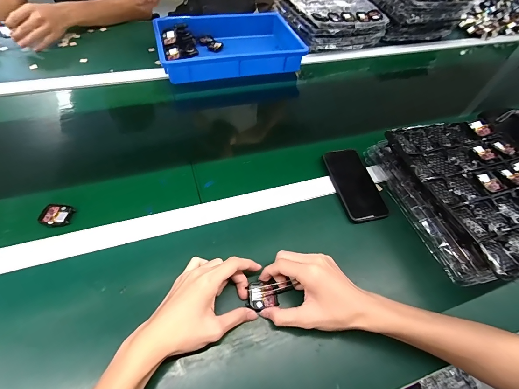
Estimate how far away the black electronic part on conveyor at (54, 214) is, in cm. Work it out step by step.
Edges: (39, 215), (72, 216)
Real size across the line of sight: about 5.3 cm
Size in pixels = sqrt((72 - 39)^2 + (216 - 215)^2) = 33 px
Focal length: about 270 px
Distance = focal length * real size / size in pixels = 270 * 5.3 / 33 = 43.4 cm
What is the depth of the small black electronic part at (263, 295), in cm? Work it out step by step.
Edges: (258, 281), (258, 312)
Real size across the line of sight: about 4.4 cm
Size in pixels = 312 - 281 = 31 px
Distance = focal length * real size / size in pixels = 270 * 4.4 / 31 = 38.3 cm
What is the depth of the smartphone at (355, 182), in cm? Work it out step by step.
Edges: (337, 150), (372, 220)
Real size across the line of sight: about 14.7 cm
Size in pixels = sqrt((372 - 337)^2 + (220 - 150)^2) = 78 px
Distance = focal length * real size / size in pixels = 270 * 14.7 / 78 = 50.9 cm
